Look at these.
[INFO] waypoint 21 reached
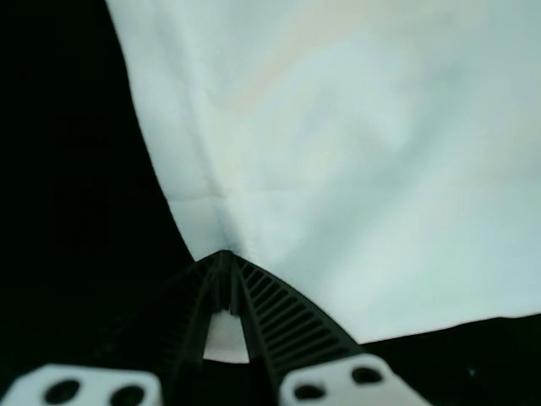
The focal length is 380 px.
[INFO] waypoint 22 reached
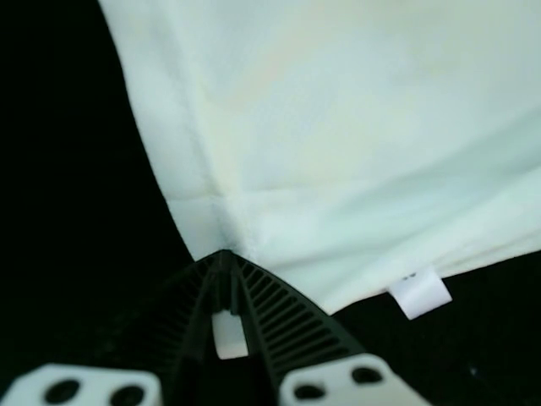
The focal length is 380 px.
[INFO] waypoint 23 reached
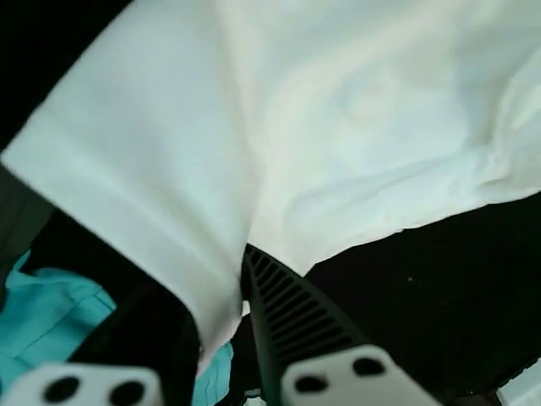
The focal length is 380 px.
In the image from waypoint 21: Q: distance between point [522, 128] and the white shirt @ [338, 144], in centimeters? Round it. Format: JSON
{"value_cm": 8}
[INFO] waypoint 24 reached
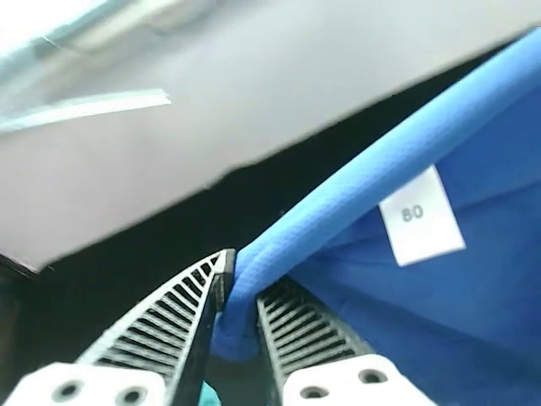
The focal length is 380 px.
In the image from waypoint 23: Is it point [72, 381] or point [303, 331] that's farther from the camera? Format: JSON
{"value": "point [303, 331]"}
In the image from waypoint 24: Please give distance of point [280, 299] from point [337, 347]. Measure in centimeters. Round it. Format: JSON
{"value_cm": 2}
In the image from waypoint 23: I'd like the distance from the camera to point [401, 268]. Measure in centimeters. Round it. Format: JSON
{"value_cm": 22}
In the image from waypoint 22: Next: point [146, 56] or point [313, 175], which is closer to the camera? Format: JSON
{"value": "point [146, 56]"}
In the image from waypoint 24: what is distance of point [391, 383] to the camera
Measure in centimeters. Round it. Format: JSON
{"value_cm": 7}
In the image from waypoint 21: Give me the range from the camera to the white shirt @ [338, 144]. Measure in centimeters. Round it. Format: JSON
{"value_cm": 15}
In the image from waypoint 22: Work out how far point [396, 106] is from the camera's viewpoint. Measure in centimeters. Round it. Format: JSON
{"value_cm": 14}
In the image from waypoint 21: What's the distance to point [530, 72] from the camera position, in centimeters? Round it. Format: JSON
{"value_cm": 15}
